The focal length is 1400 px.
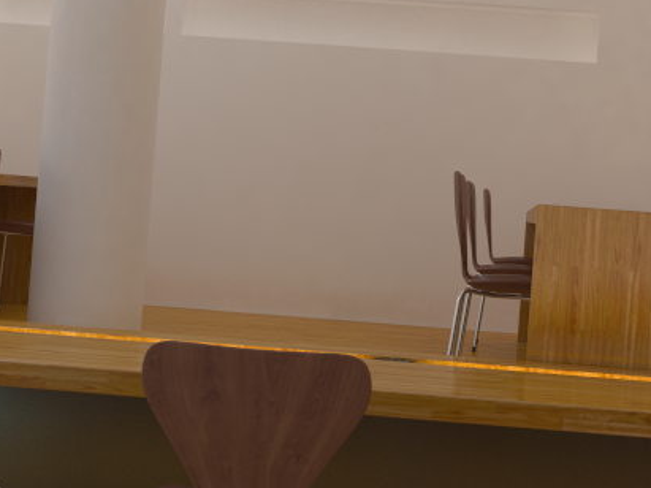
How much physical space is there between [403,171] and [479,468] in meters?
3.83

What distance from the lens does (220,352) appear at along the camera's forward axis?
7.81 ft

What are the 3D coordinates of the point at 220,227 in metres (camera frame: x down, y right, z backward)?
(-0.09, -0.52, -7.20)

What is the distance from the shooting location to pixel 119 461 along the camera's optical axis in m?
3.46

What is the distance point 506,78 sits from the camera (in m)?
6.99

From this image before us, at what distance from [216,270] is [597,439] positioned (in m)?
4.09

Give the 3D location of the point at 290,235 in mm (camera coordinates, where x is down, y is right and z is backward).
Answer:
(-45, -172, -7150)

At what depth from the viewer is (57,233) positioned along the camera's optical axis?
5350mm

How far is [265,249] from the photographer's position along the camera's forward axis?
7.17 meters

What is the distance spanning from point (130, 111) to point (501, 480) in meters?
2.56

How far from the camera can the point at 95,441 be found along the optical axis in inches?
137

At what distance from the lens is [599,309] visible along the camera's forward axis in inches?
132

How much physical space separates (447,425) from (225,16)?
14.5ft

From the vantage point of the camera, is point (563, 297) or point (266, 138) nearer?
point (563, 297)

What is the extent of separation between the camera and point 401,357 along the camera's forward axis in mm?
3260

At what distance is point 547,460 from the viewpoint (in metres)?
3.32

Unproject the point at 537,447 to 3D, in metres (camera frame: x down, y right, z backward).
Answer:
(0.48, 0.50, -3.32)

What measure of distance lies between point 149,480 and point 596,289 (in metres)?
1.17

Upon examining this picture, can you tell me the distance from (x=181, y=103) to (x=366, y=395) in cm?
500

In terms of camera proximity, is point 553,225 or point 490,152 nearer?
point 553,225

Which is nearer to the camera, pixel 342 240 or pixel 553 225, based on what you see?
pixel 553 225
